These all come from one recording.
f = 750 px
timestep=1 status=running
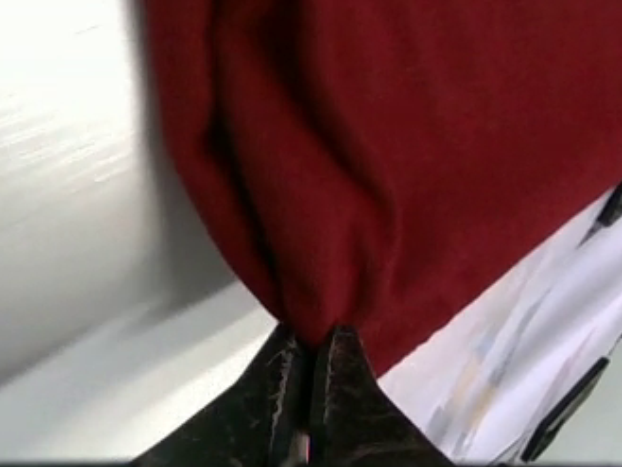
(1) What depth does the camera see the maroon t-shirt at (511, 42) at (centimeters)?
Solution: 17.8cm.
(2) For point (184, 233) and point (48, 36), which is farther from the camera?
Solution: Point (184, 233).
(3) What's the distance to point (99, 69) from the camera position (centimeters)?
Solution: 11.2cm.
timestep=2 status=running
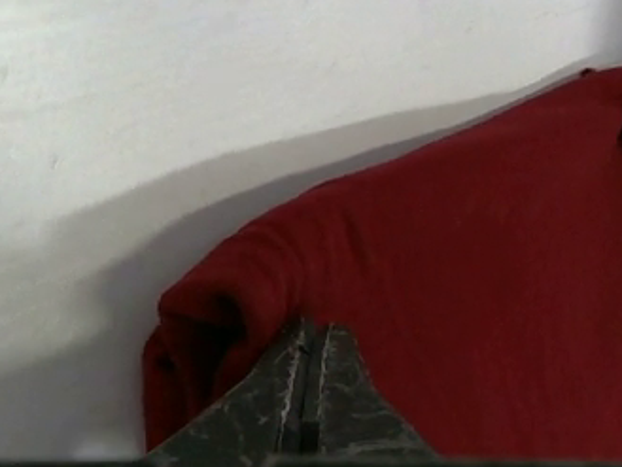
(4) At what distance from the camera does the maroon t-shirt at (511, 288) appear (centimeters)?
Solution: 23.3cm.
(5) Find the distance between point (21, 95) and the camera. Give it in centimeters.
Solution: 12.7cm.
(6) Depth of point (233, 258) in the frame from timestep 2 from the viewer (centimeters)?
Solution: 14.8cm.
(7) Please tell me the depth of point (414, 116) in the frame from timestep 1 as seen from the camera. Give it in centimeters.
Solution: 16.3cm.
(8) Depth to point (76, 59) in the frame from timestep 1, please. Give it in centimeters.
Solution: 10.9cm.
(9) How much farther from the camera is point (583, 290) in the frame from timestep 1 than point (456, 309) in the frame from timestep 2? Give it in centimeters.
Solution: 33.7cm.
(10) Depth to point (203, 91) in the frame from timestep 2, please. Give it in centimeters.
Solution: 15.5cm.
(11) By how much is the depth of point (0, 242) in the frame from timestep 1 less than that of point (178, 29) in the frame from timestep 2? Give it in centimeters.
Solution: 3.2cm.
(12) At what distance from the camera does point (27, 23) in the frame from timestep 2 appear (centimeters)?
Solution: 12.7cm.
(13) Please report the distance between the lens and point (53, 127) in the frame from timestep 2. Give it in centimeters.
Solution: 13.2cm.
